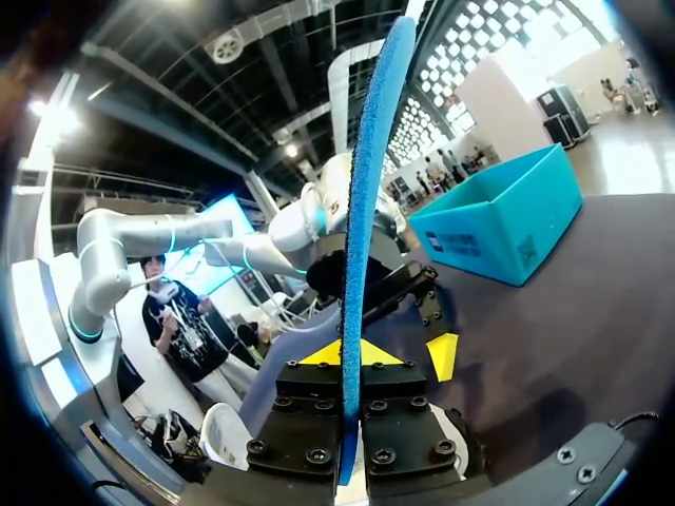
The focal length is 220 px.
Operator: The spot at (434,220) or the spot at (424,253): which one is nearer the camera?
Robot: the spot at (434,220)
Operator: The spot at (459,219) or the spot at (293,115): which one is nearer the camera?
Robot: the spot at (459,219)
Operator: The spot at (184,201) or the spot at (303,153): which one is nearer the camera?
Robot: the spot at (184,201)
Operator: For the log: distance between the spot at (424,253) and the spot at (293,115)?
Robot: 6.53 metres
